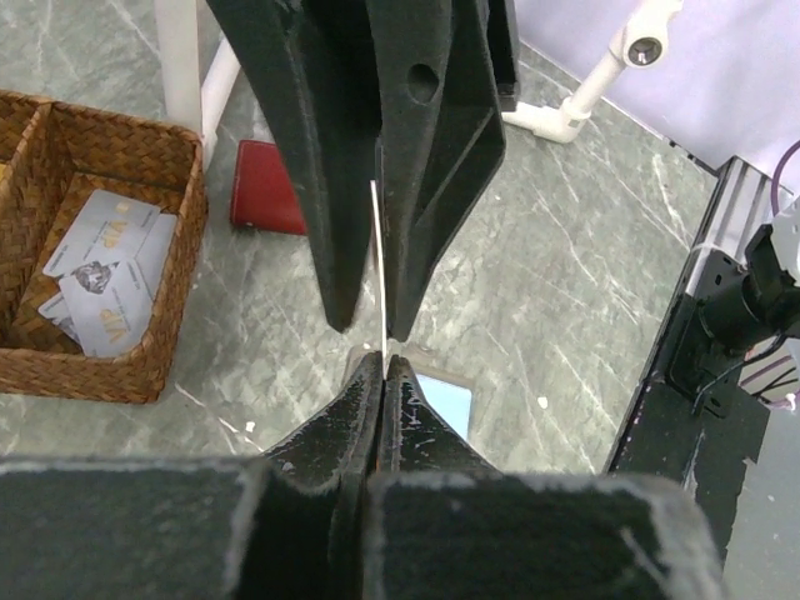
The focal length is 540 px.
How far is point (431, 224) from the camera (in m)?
0.175
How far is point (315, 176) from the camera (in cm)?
15.2
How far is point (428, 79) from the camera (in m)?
0.133
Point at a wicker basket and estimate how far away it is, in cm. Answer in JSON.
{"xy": [76, 149], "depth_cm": 41.9}
